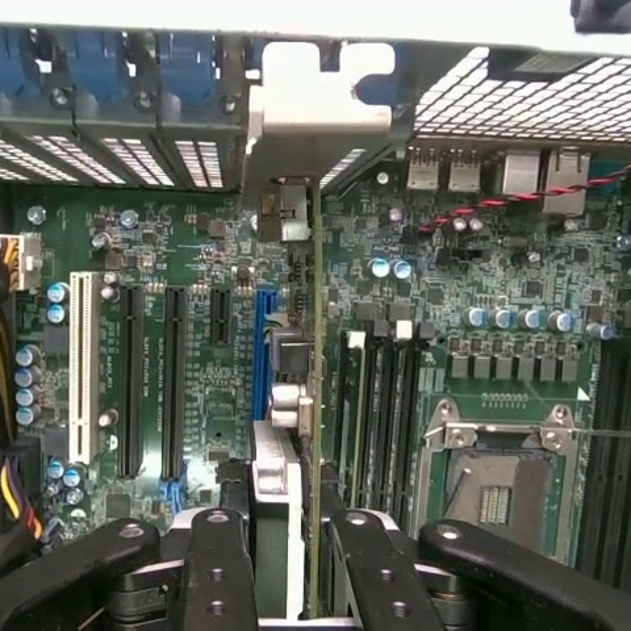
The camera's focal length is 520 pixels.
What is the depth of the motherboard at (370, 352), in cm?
24.6
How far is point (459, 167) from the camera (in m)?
0.218
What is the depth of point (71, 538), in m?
0.248
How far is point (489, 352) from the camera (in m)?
0.243
